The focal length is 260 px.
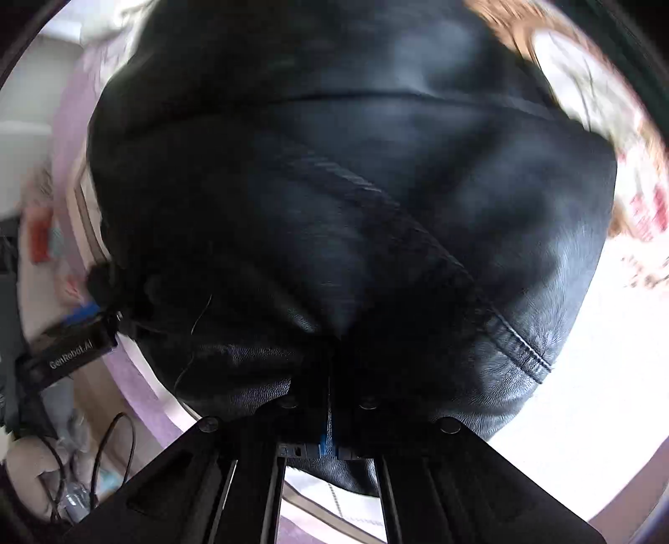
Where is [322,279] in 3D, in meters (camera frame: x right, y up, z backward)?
(-0.005, 0.002, -0.119)

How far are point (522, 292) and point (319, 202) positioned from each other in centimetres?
10.7

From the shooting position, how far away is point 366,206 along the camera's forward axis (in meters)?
0.113

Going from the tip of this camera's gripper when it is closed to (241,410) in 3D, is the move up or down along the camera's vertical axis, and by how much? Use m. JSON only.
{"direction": "down", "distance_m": 0.036}

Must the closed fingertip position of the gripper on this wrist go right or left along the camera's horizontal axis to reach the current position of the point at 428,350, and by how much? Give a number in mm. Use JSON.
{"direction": "right", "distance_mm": 43}

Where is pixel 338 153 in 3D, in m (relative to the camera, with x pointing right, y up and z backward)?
(0.003, 0.061, -0.109)

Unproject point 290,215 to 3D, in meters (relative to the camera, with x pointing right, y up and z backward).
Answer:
(-0.020, 0.032, -0.116)

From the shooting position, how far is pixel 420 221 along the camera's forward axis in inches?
4.32

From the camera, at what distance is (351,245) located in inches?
4.54

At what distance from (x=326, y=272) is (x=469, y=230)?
70 mm

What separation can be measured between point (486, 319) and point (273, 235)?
10.8 centimetres

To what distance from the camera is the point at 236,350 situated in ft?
0.428

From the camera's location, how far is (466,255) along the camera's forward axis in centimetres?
10.7

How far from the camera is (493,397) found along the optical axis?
0.104 metres

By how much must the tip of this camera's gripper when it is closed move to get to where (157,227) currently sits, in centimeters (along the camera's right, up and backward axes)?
(-11.1, 7.1, -0.1)

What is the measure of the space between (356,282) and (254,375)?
73mm

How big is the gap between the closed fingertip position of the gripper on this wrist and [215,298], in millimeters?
71

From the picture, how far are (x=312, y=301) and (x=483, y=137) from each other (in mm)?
120

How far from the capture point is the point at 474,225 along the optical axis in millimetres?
105

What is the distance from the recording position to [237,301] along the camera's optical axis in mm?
128

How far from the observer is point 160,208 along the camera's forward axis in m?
0.128

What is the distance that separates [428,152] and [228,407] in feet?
0.569
